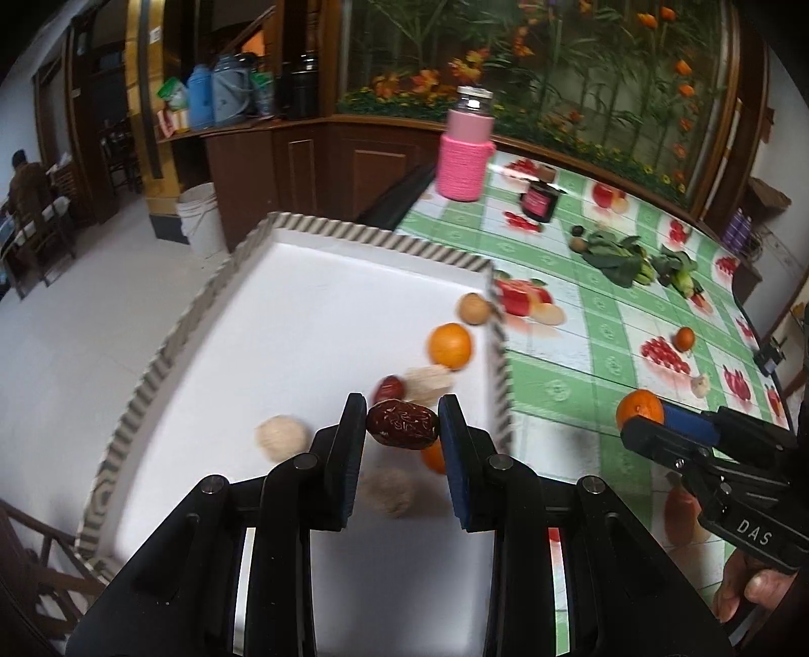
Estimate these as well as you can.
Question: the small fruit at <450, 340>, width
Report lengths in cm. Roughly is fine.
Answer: Looks like 3 centimetres.

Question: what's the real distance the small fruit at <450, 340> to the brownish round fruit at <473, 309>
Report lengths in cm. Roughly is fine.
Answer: approx 5 centimetres

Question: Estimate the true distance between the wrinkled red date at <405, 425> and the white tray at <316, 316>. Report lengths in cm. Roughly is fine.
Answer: ~16 centimetres

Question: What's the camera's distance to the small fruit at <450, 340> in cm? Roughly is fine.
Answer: Roughly 22 centimetres.

